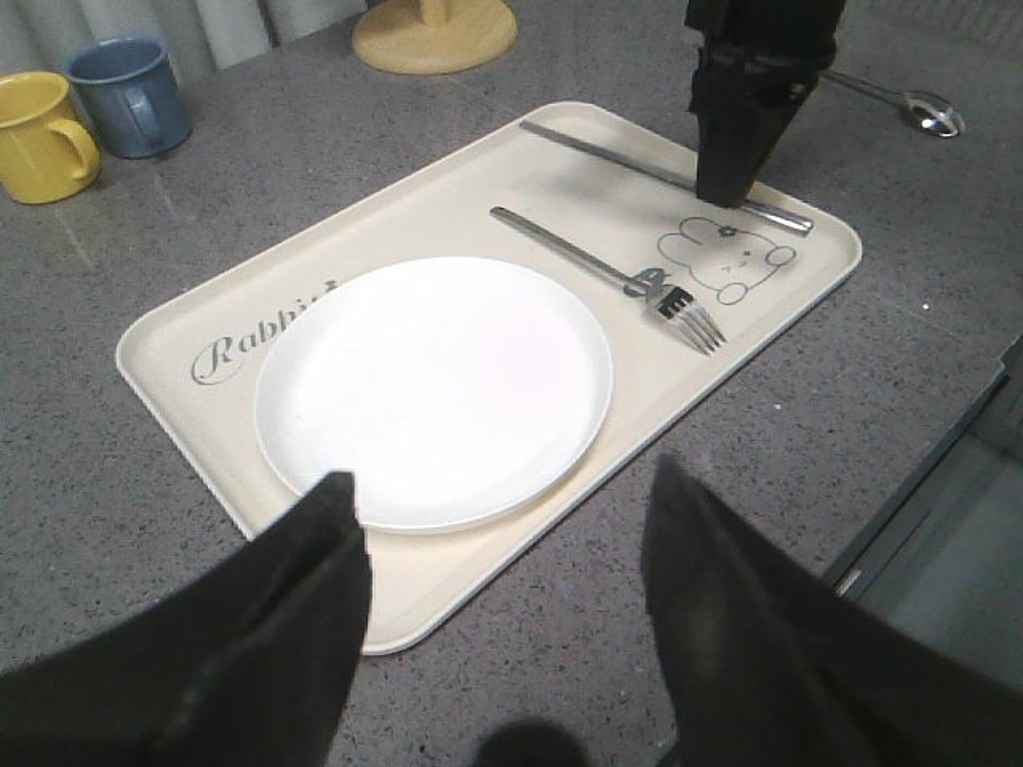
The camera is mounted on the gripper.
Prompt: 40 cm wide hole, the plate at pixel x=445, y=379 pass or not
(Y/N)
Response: Y

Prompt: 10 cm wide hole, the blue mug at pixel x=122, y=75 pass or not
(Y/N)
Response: Y

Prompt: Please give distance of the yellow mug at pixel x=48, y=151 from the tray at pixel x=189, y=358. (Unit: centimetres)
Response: 22.2

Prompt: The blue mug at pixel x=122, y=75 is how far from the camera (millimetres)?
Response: 557

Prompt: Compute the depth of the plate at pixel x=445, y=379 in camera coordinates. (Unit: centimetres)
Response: 41.9

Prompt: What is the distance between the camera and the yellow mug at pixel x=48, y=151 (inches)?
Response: 21.6

